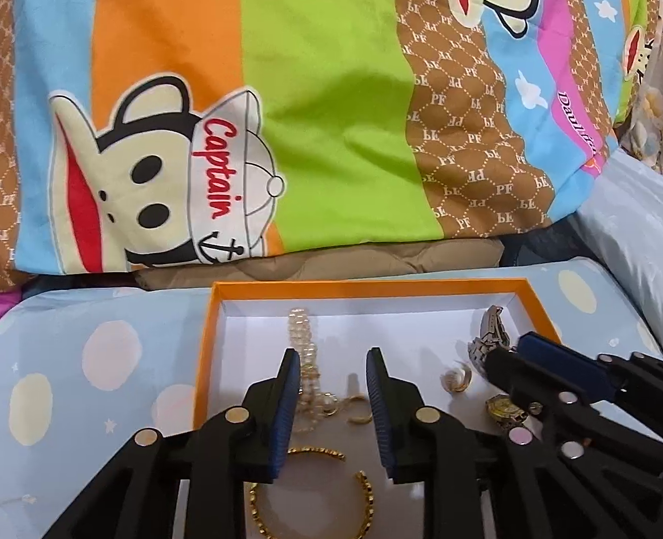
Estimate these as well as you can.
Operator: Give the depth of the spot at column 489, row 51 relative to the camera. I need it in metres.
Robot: 0.271
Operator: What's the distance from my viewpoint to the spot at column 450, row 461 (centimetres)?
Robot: 5.7
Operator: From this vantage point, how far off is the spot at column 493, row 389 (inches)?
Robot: 6.3
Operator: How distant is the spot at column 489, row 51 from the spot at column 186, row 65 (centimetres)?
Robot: 33.5
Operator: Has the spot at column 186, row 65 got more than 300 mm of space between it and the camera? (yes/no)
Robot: No
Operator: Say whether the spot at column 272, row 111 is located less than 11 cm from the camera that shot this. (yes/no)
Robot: No
